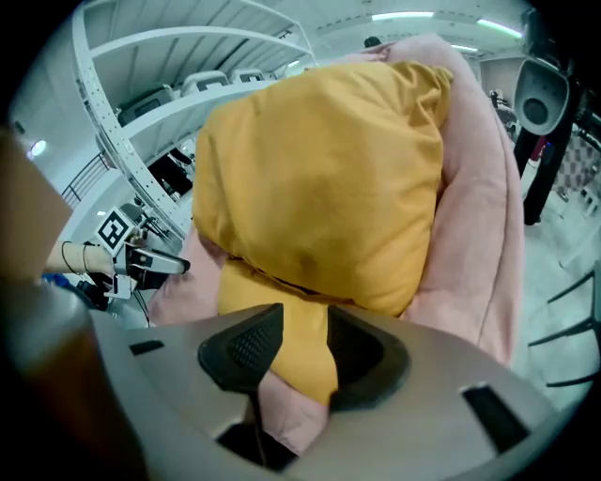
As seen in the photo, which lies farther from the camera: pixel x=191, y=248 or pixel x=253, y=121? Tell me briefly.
Farther: pixel x=191, y=248
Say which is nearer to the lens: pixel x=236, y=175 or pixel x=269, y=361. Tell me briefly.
Pixel x=269, y=361, I think.
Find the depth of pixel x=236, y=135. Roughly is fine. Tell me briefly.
Looks like 7in.
